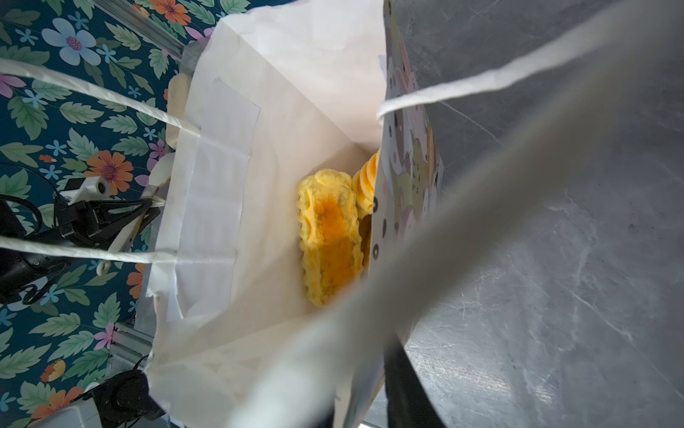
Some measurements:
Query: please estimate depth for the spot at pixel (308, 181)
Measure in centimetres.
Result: The camera is 23.7 cm from the spot at pixel (308, 181).
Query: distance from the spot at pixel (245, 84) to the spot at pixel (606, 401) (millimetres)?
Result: Best guess: 435 mm.
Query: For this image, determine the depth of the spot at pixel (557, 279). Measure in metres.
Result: Around 0.275 m.
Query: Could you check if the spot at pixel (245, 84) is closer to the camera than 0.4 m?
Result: yes
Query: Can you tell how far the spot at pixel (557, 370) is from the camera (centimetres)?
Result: 26.3 cm from the camera.
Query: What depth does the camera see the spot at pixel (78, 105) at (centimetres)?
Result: The spot at pixel (78, 105) sits about 55.3 cm away.
